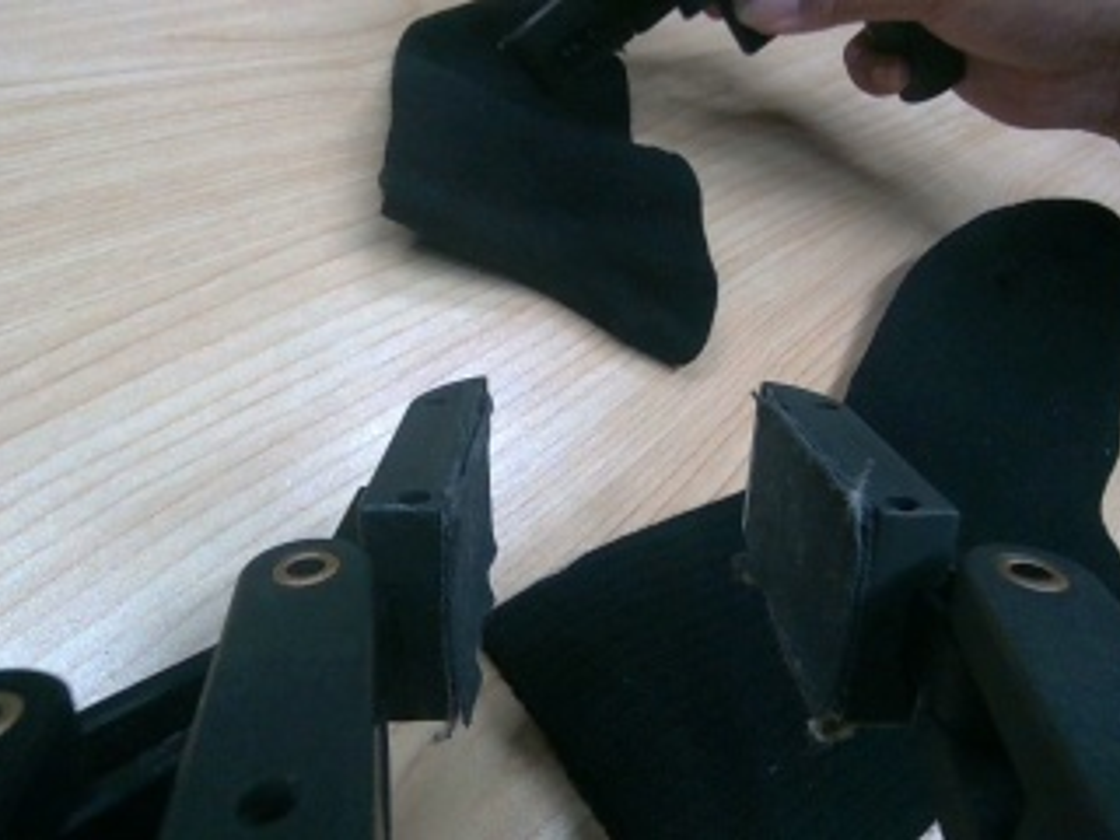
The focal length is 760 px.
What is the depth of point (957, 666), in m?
0.068
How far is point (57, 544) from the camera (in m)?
0.132
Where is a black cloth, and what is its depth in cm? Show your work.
Position in the image: (523, 187)
Opposite edges: (392, 84), (704, 235)
Size in the image = √((704 − 392)² + (235 − 84)²) = 347 px
Physical size ≈ 10.4 cm
Distance from the camera = focal length × physical size ÷ size in the image = 760 × 10.4 ÷ 347 = 22.8 cm
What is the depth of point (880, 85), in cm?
26.4
